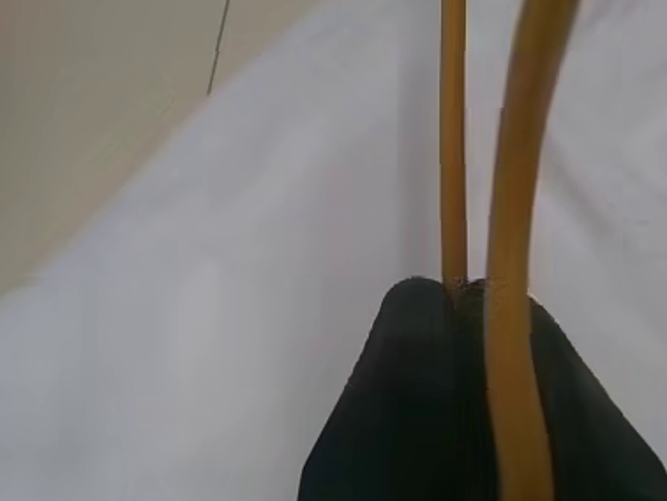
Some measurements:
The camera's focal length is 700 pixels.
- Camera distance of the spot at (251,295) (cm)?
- 26 cm
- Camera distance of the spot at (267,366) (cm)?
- 25 cm
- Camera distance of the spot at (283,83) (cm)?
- 31 cm
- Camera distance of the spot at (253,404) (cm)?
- 25 cm
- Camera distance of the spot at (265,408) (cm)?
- 24 cm
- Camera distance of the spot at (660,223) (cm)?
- 21 cm
